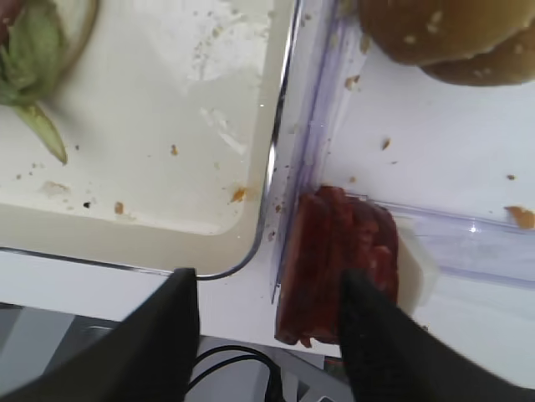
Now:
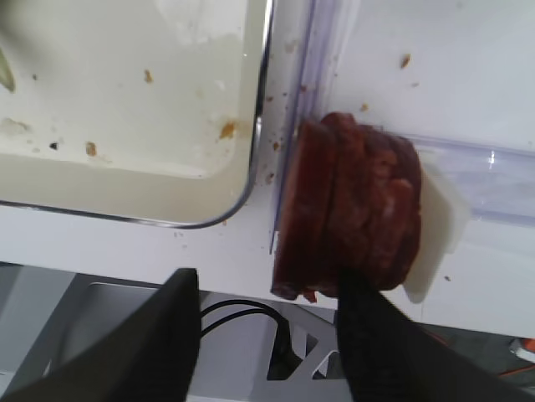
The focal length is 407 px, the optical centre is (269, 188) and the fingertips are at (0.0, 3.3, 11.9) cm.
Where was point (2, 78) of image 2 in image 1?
[57, 152]
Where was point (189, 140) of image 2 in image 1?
[204, 202]
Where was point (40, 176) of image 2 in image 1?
[73, 231]
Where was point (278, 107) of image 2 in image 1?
[281, 177]
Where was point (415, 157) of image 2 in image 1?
[393, 225]
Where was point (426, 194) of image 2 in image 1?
[402, 257]
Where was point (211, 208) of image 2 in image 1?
[220, 261]
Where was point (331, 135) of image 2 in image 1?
[326, 206]
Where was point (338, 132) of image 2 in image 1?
[331, 205]
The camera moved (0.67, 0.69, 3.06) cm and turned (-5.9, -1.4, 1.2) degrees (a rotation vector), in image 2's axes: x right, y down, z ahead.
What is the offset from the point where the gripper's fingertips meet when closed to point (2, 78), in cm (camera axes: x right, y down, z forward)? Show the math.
Match in image 1: (57, 152)
Lens distortion: small
Without the rotation = (57, 152) rotated by (5.9, 1.4, -1.2) degrees = (66, 114)
Parallax in x = 66 - 2 = 64 px
Pixels from centre = 66 - 269 = -203 px
Depth = (focal length · move right - pixels from centre · move ahead) / parallax = (407 · 0.67 - (-203) · 3.06) / 64 = (272.69 - (-621.18)) / 64 = 893.87 / 64 = 14.0 cm
Right of the camera = (x - centre x) · depth / focal length = (2 - 269) · 14.0 / 407 = -9.2 cm
Down from the camera = (y - centre y) · depth / focal length = (78 - 188) · 14.0 / 407 = -3.8 cm
Offset = (right, down, depth) - fingertips = (-9.2, -3.8, 14.0) - (0.0, 3.3, 11.9) = (-9.2, -7.1, 2.1) cm
Between the fingers? no
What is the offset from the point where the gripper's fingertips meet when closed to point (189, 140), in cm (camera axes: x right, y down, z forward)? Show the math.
Match in image 1: (204, 202)
Lens distortion: small
Without the rotation = (204, 202) rotated by (5.9, 1.4, -1.2) degrees = (214, 161)
Parallax in x = 214 - 189 = 25 px
Pixels from centre = 214 - 269 = -55 px
Depth = (focal length · move right - pixels from centre · move ahead) / parallax = (407 · 0.67 - (-55) · 3.06) / 25 = (272.69 - (-168.3)) / 25 = 440.99 / 25 = 17.6 cm
Right of the camera = (x - centre x) · depth / focal length = (189 - 269) · 17.6 / 407 = -3.5 cm
Down from the camera = (y - centre y) · depth / focal length = (140 - 188) · 17.6 / 407 = -2.1 cm
Offset = (right, down, depth) - fingertips = (-3.5, -2.1, 17.6) - (0.0, 3.3, 11.9) = (-3.5, -5.4, 5.7) cm
Between the fingers? no
